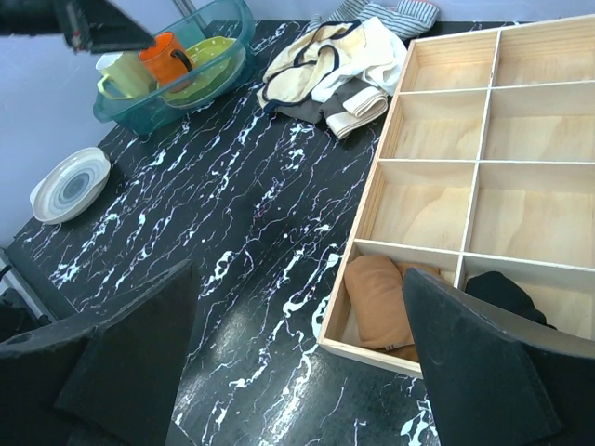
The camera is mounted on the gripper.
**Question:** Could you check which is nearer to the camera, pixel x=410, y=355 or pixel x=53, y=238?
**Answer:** Pixel x=410, y=355

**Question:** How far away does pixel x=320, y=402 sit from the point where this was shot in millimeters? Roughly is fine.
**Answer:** 365 millimeters

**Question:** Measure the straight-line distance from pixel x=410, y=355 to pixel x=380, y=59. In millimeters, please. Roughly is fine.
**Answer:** 429 millimeters

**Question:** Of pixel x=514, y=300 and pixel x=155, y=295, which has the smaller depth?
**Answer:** Pixel x=155, y=295

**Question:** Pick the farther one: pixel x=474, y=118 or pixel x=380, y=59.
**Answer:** Pixel x=380, y=59

